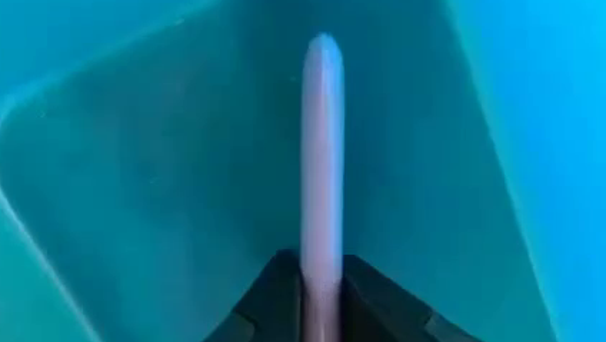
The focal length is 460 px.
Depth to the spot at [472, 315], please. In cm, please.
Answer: About 12.2cm.
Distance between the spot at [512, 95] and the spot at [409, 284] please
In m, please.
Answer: About 0.052m.
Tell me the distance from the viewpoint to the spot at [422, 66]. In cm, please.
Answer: About 10.5cm.
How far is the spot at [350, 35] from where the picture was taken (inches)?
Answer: About 4.0in.
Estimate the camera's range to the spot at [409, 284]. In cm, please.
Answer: About 11.8cm.
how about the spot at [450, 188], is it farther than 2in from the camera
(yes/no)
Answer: Yes.
